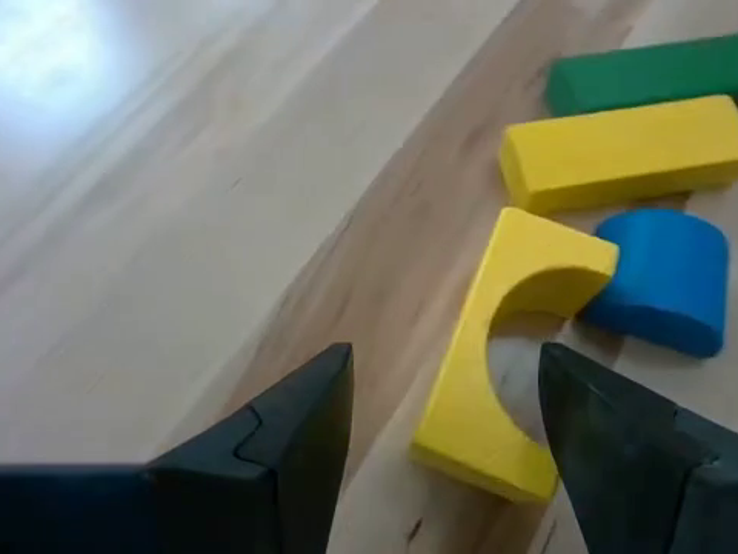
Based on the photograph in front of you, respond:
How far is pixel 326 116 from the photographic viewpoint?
0.170 metres

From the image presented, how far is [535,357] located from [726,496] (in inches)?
3.35

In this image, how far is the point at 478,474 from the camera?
101mm

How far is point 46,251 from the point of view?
0.150 m

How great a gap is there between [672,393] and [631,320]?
0.025 m

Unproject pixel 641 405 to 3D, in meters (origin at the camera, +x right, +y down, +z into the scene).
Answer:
(0.042, 0.020, 0.072)

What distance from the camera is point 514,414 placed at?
0.424 feet

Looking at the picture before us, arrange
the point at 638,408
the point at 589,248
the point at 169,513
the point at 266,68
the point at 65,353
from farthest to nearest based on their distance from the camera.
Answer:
the point at 266,68
the point at 65,353
the point at 589,248
the point at 638,408
the point at 169,513

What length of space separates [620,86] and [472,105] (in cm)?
4.8

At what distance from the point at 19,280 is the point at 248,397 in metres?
0.075

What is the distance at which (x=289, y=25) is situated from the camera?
18.7 centimetres

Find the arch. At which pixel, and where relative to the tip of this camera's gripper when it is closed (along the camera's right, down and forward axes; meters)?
[471,411], offset (0.003, 0.008, -0.008)

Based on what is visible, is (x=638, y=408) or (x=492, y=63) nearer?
(x=638, y=408)

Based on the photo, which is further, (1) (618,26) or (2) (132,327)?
(1) (618,26)

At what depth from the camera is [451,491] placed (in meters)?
0.122

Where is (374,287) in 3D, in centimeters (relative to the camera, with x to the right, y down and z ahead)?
(0.2, 0.3, 14.4)

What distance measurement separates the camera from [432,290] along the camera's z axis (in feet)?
0.472

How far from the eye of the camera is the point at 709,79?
0.519 ft
